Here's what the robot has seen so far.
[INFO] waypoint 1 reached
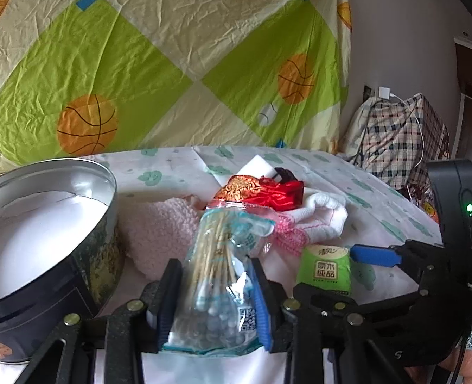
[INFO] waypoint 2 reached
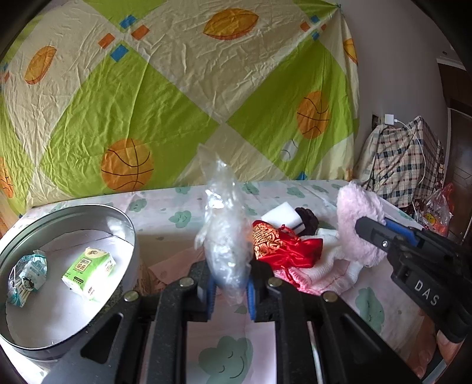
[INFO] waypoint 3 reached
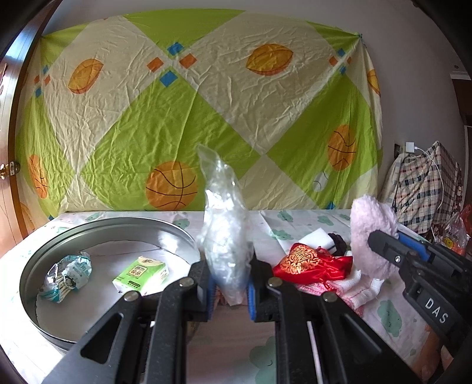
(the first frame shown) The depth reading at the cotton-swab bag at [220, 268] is 0.097 m.
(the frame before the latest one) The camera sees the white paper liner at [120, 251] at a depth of 0.230 m.
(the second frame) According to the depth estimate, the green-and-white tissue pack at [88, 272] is 0.148 m from the camera.
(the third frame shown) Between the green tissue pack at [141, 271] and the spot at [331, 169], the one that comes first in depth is the green tissue pack at [141, 271].
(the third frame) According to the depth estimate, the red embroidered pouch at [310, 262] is 0.222 m from the camera.
